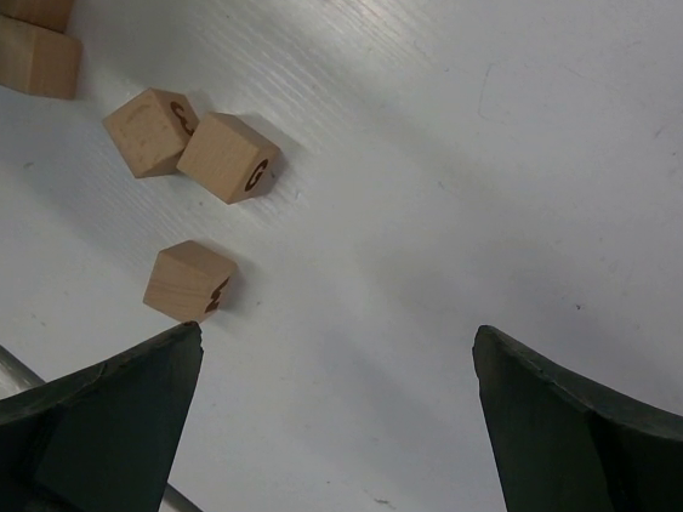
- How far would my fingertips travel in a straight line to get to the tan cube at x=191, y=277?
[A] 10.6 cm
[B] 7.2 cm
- [A] 10.6 cm
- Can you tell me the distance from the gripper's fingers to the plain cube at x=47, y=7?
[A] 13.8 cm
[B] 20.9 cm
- [B] 20.9 cm
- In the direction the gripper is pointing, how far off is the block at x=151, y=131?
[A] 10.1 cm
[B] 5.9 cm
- [A] 10.1 cm
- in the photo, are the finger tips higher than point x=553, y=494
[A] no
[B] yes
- [B] yes
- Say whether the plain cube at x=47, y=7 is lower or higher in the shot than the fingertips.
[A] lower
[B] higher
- [B] higher
